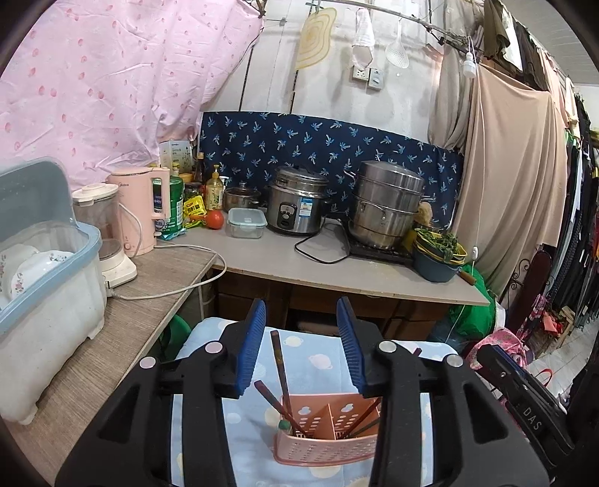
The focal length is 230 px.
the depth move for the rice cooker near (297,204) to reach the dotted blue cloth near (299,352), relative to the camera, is closer
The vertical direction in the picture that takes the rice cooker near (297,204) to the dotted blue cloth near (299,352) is down.
